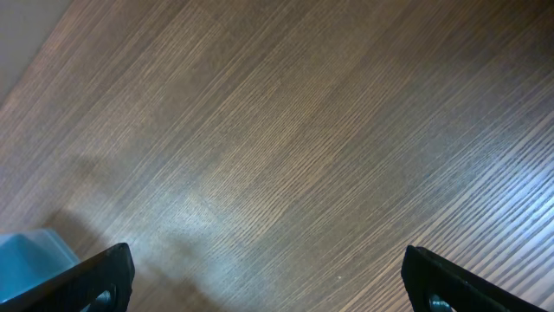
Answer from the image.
Does the spot at 441,108 fall at a range of less than 10 centimetres from the camera? Answer: no
What distance separates the spot at 99,263 from the camera (centimeters)? Roughly is fine. Spell it out. Answer: eight centimetres
Is the spot at 134,185 further away from the camera than the spot at 412,99? Answer: yes
